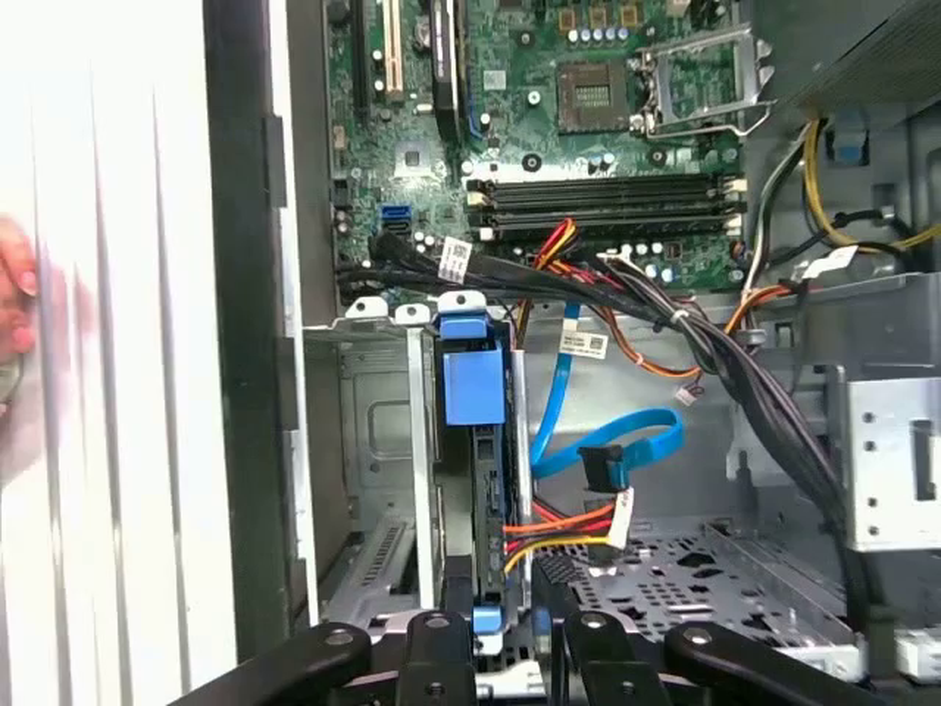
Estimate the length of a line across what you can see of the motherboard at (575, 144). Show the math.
Real size ≈ 24.3 cm
Endpoints: (331, 144), (740, 144)
Size in the image = 740 - 331 = 409 px
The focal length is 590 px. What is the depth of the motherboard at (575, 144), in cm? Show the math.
Distance = focal length × real size / size in the image = 590 × 24.3 / 409 = 35.1 cm
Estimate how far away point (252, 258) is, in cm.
19.3
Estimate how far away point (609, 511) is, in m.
0.225
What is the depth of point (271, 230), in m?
0.196
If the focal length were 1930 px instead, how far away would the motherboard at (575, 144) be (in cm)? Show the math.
Distance = focal length × real size / size in the image = 1930 × 24.3 / 409 = 114.7 cm
